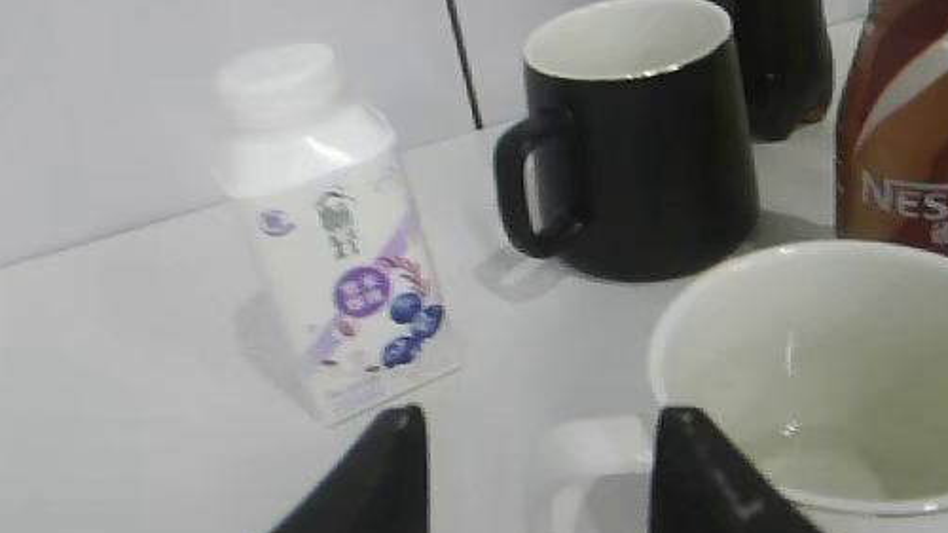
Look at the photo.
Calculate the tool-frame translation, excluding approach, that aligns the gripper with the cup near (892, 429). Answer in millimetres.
90 to the right / 54 down
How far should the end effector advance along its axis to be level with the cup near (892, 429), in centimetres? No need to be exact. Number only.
10
